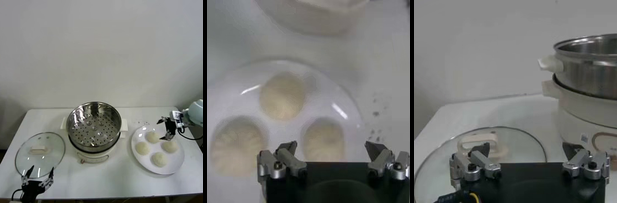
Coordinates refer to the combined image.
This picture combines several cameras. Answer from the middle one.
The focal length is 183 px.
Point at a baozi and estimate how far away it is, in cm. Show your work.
Position in the image: (282, 96)
Edge pixels: (282, 72), (282, 120)
Size in the image = 120 - 72 = 48 px
Actual size ≈ 9.0 cm
Distance = focal length × actual size / size in the image = 183 × 9.0 / 48 = 34.3 cm
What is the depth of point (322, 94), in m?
0.361
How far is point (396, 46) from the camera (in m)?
0.473
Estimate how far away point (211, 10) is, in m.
0.342
